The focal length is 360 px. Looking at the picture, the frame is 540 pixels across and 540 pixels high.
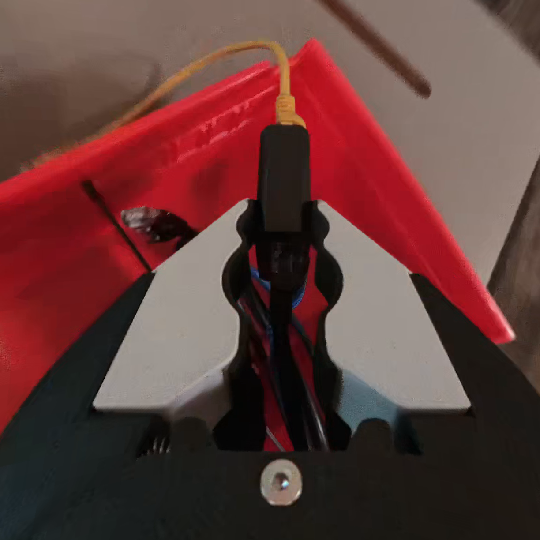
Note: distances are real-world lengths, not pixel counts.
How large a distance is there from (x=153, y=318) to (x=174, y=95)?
0.786ft

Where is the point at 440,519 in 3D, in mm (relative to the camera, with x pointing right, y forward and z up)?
(22, 49, -32)

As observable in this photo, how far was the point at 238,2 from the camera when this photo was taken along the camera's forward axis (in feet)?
0.95

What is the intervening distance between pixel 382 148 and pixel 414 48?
23.4 cm

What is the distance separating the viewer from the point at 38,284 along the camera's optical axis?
0.745 feet

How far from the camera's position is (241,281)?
107 millimetres

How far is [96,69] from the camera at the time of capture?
9.90 inches

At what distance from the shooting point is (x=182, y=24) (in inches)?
10.79

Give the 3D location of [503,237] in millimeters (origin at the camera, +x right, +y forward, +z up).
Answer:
(243, 358, 36)

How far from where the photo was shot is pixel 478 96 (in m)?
0.37

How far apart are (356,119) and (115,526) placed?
20.9 cm

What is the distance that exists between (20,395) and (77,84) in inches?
8.12

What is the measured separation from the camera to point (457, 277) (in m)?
0.22

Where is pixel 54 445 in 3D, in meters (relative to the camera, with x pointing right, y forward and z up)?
(-0.035, 0.063, -0.028)

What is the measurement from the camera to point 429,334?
78 millimetres

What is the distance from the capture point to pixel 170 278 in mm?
96
